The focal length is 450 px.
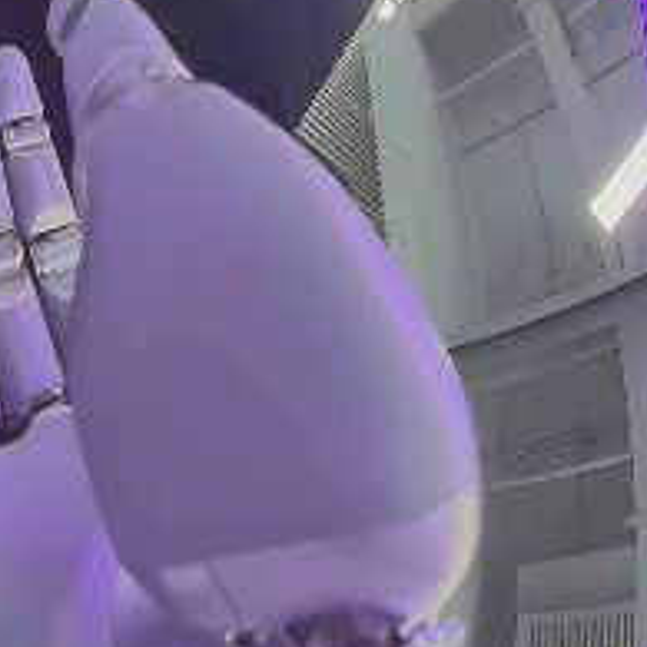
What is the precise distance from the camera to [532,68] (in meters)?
2.798

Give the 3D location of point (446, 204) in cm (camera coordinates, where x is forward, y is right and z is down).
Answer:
(286.1, 79.5, -55.7)

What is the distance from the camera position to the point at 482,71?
3.009 m

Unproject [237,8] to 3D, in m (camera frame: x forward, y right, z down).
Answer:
(0.924, -0.178, -0.586)

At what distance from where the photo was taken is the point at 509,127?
9.654 feet

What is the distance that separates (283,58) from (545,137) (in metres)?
2.345

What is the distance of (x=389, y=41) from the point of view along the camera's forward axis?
2657 mm

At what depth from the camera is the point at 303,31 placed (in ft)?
3.431

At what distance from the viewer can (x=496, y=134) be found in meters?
3.004

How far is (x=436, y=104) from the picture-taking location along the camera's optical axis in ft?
10.455

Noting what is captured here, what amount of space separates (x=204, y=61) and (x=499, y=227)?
8.153 ft

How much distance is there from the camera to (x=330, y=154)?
1722 millimetres

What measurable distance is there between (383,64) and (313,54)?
1516 millimetres

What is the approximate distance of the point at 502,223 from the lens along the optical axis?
9.735 ft

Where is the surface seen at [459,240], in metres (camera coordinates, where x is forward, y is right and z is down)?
(2.930, 0.885, -0.378)
